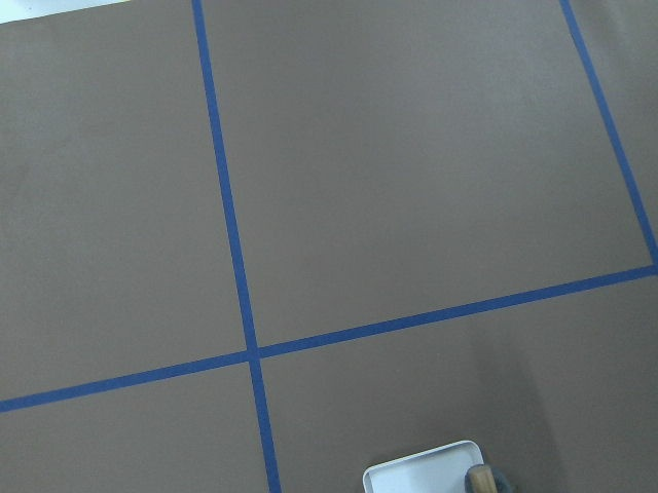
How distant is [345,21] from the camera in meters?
0.519

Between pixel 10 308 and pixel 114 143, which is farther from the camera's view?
pixel 114 143

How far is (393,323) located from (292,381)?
0.107 metres

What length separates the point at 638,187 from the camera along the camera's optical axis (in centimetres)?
47.9

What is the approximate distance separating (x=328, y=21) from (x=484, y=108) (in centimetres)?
19.3

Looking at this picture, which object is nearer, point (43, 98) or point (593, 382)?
point (593, 382)

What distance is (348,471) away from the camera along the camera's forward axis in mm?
415

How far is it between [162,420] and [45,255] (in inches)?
7.66

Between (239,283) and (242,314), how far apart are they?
0.096 feet

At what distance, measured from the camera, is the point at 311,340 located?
441mm

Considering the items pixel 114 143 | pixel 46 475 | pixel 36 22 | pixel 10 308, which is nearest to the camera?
pixel 46 475

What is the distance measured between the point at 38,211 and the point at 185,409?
0.794 feet

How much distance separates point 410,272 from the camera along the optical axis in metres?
0.457

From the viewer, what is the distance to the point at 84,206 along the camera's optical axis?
46.8cm

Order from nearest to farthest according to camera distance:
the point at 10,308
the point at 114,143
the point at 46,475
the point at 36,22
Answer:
the point at 46,475 → the point at 10,308 → the point at 114,143 → the point at 36,22

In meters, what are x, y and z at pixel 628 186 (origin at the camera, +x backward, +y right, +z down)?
(-0.480, 0.301, -0.063)

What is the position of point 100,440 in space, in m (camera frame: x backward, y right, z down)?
(-0.419, -0.201, 0.168)

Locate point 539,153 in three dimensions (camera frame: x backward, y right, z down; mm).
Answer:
(-487, 213, -98)

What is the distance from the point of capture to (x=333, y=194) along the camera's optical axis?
1.555ft

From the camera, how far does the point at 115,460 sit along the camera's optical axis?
1.363 feet

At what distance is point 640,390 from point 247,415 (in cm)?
35.7

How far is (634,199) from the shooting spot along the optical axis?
47.6 centimetres

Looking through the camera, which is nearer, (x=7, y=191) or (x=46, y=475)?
(x=46, y=475)
